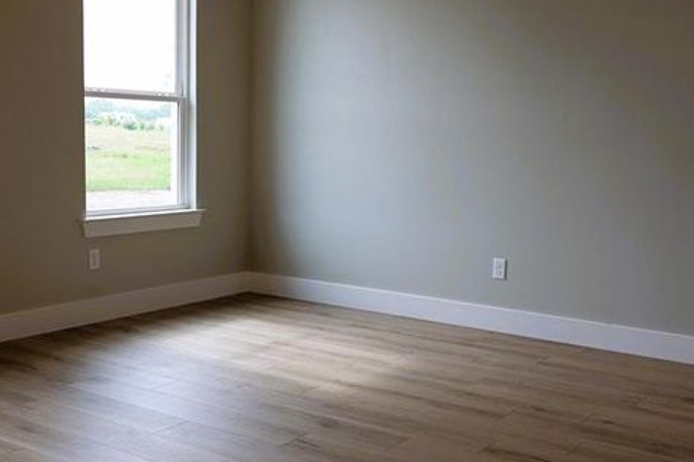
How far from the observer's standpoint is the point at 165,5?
17.7 feet

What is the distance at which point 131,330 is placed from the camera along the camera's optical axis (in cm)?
482

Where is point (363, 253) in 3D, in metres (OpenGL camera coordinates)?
(0.11, -0.15, -5.53)

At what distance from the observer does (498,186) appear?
195 inches

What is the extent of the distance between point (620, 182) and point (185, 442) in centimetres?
267

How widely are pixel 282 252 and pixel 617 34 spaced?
8.60ft

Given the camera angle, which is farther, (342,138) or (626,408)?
(342,138)

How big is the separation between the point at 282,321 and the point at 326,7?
202 centimetres

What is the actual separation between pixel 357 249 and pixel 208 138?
121 cm

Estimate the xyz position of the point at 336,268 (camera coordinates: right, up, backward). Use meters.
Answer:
(-0.06, -0.25, -5.66)

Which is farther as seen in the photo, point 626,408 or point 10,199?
point 10,199

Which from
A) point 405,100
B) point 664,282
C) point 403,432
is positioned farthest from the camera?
point 405,100

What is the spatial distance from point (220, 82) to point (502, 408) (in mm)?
3112

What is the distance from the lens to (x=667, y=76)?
14.3 ft

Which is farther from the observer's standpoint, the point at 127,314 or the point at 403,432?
the point at 127,314

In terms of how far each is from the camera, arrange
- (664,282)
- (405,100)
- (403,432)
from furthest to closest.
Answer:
(405,100) → (664,282) → (403,432)

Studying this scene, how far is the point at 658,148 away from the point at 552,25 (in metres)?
0.90

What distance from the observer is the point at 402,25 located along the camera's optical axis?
17.2 feet

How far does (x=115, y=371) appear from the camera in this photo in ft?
13.2

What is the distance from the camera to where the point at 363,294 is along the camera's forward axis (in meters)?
5.54

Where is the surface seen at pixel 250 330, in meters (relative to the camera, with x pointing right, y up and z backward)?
(-0.54, -0.57, -4.89)

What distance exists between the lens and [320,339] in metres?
4.73

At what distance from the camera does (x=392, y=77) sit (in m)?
5.31
